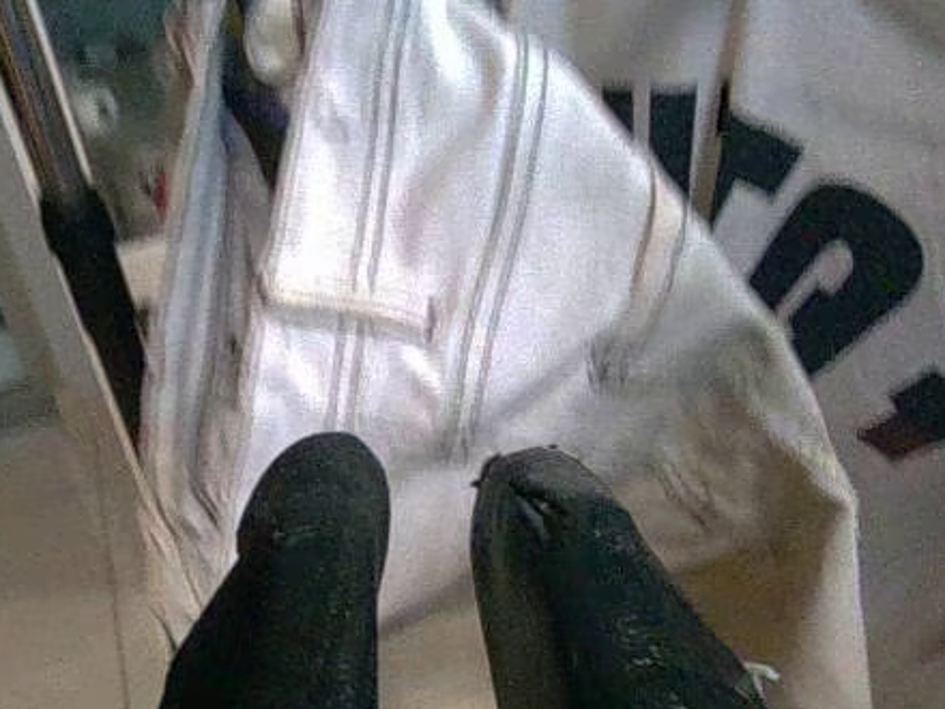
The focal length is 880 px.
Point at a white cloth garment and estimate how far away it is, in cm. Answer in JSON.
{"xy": [471, 278], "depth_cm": 25.9}
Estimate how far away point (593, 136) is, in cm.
25.1
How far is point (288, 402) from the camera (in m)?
0.264
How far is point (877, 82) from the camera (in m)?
0.331
